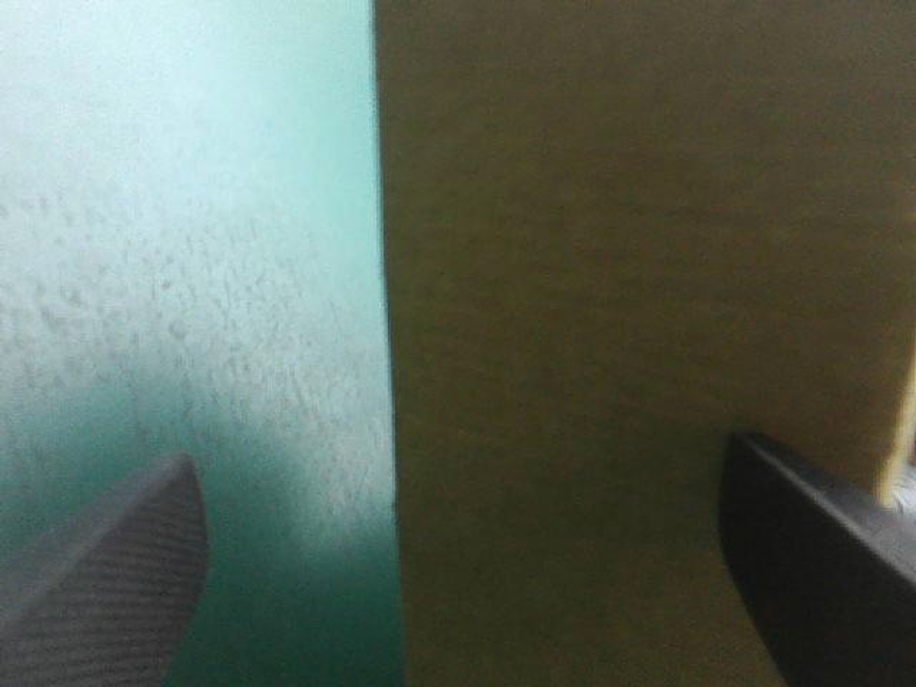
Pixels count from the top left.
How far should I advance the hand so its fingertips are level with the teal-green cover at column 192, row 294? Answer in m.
About 0.222 meters along the axis.
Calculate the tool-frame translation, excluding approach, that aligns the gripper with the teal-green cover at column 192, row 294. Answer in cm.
It's 12.5 centimeters to the left and 4.3 centimeters down in the gripper's frame.
